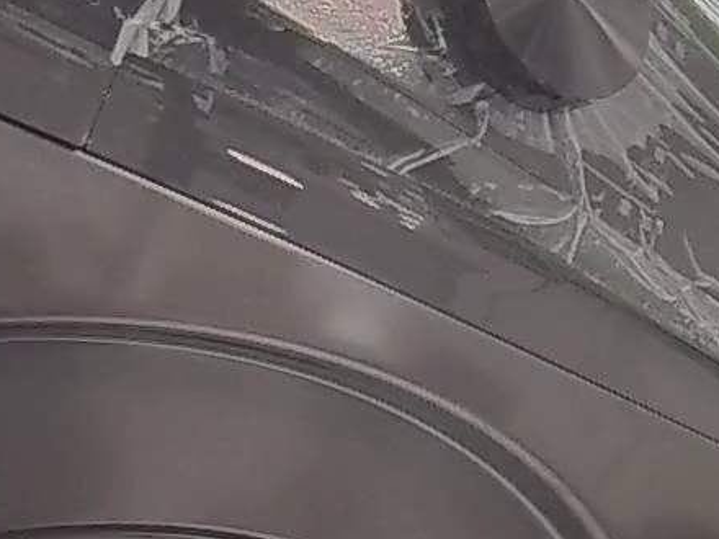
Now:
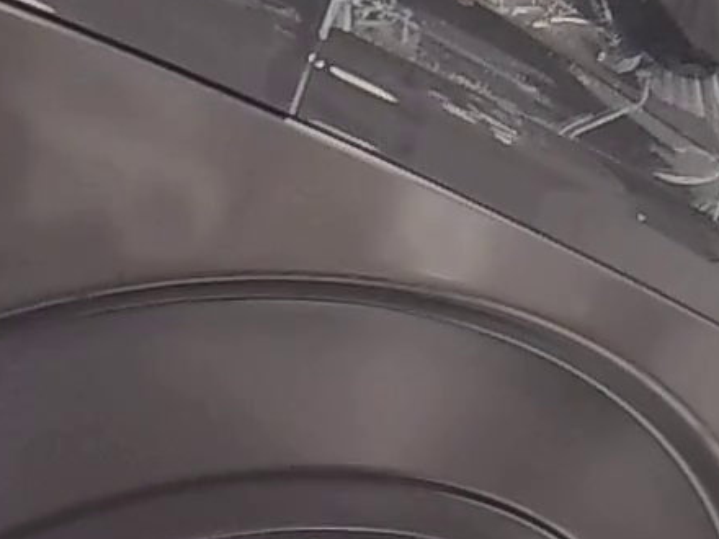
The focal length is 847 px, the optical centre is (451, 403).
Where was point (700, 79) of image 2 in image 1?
[547, 112]
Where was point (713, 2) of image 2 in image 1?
[561, 30]
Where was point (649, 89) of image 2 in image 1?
[489, 122]
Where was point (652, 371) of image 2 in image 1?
[500, 422]
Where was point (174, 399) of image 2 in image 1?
out of view
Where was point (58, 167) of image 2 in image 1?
out of view
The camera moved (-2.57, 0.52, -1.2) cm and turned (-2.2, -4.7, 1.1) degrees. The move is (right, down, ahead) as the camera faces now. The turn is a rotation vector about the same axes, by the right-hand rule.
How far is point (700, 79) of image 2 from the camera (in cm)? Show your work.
Match in image 1: (547, 112)
Lens distortion: too large to triangulate
Depth by eye ≈ 21.0 cm
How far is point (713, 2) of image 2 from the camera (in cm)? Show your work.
Match in image 1: (561, 30)
Lens distortion: too large to triangulate
Depth by eye ≈ 19.2 cm
